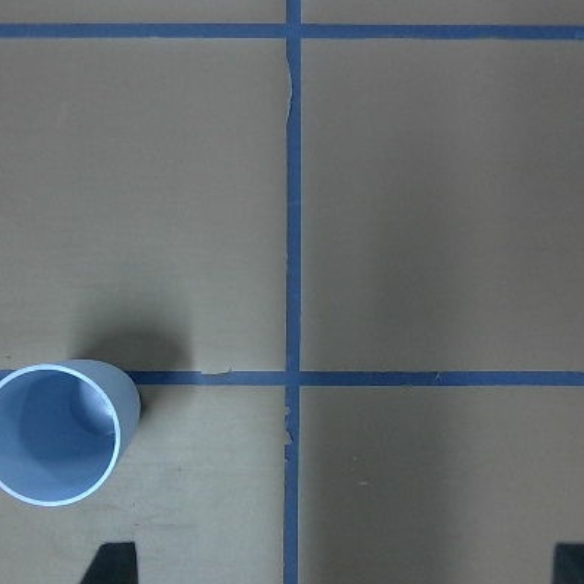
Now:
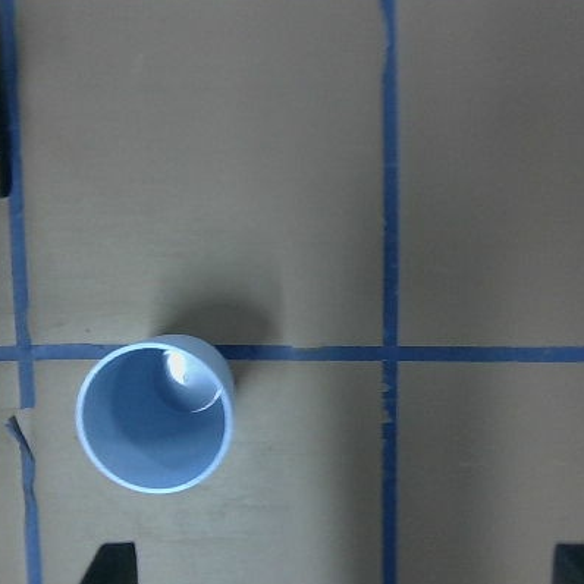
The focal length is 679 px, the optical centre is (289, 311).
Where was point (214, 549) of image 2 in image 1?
hidden
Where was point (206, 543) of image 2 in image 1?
hidden
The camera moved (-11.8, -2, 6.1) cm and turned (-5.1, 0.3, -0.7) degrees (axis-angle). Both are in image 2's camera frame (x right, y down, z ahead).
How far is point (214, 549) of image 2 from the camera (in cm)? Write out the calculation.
In image 1: hidden, so can't triangulate
Depth by eye ≈ 43.4 cm
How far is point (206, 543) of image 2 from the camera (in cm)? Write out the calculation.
In image 1: hidden, so can't triangulate
Depth by eye ≈ 43.4 cm
